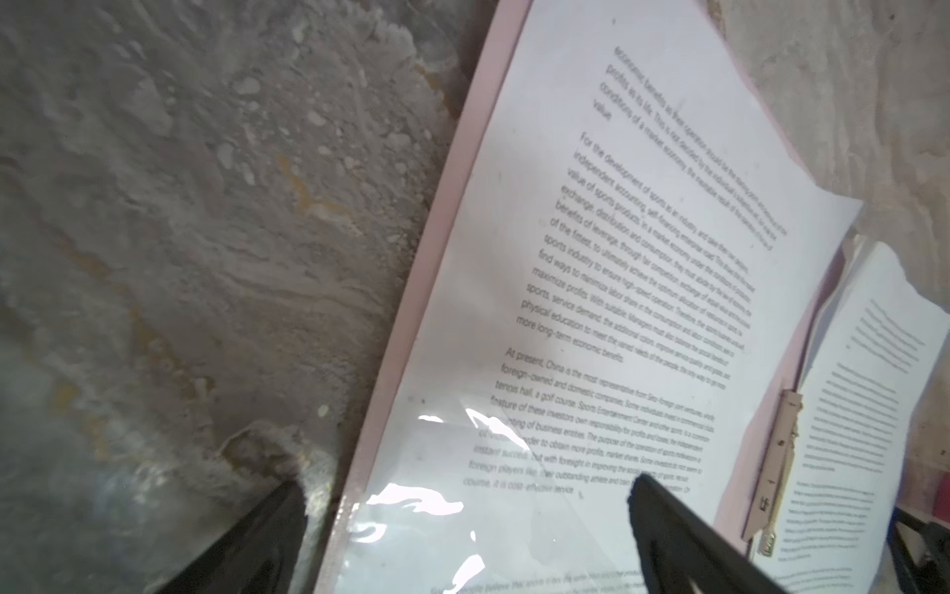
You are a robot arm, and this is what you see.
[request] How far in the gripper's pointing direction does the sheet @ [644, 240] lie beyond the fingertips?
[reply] The sheet @ [644, 240] is 7.7 cm ahead.
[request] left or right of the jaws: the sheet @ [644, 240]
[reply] Right, no doubt.
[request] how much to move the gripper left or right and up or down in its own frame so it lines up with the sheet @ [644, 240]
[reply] You'd move 7.9 cm right and 4.7 cm up.
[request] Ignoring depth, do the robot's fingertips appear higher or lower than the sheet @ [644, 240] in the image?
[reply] The robot's fingertips are lower in the image.
